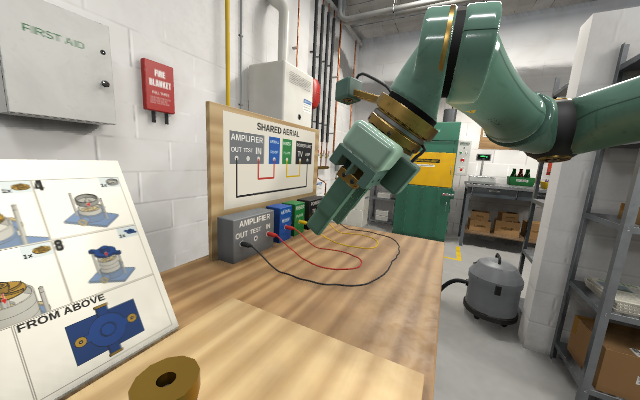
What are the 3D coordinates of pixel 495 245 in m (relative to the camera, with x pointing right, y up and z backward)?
(2.593, -0.672, -3.716)

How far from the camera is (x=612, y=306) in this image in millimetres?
1124

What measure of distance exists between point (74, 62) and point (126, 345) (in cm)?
139.7

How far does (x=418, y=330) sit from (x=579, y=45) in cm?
194.7

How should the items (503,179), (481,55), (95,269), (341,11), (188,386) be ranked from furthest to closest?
(503,179), (341,11), (95,269), (481,55), (188,386)

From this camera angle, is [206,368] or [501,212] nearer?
[206,368]

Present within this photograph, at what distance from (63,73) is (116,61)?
352mm

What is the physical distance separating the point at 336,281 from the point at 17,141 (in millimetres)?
1523

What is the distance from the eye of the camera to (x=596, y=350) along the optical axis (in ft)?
3.830

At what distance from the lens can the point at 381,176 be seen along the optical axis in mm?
254

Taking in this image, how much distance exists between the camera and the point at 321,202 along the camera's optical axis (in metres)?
0.277

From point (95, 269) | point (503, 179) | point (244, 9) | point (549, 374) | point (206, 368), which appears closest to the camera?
point (206, 368)

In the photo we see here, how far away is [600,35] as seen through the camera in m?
1.300

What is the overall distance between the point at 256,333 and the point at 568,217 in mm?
1856

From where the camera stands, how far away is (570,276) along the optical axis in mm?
1447

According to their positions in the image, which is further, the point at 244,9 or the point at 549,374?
the point at 244,9

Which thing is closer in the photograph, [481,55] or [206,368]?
[481,55]

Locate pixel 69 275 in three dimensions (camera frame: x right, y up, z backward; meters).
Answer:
(-0.330, -0.100, -0.332)

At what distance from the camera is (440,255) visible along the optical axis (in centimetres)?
80.9

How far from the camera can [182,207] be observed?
1.836m

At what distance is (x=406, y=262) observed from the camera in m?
0.737

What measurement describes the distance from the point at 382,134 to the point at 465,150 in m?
3.795

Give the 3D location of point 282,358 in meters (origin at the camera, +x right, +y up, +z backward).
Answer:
(-0.052, -0.220, -0.349)
